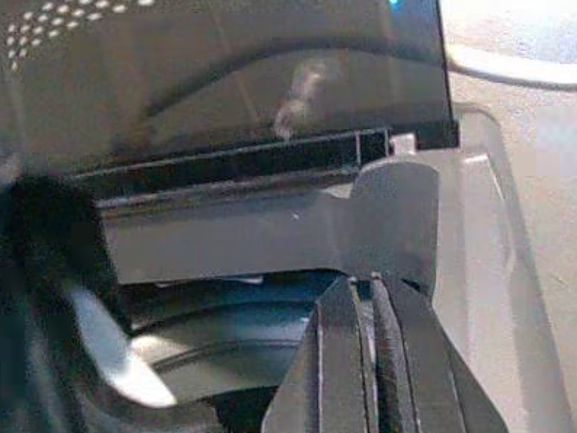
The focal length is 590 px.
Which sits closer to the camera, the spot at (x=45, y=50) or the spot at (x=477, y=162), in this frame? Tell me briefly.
It's the spot at (x=477, y=162).
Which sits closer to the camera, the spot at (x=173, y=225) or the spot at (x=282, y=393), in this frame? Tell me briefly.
It's the spot at (x=282, y=393).
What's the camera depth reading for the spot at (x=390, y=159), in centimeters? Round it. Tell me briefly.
Maybe 38 centimeters.
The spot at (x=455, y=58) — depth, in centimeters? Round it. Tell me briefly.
Roughly 39 centimeters.
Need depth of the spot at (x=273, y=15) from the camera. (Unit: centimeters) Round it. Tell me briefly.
Its depth is about 41 centimeters.
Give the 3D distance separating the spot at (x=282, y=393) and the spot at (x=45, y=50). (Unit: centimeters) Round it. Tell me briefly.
Roughly 47 centimeters in a straight line.
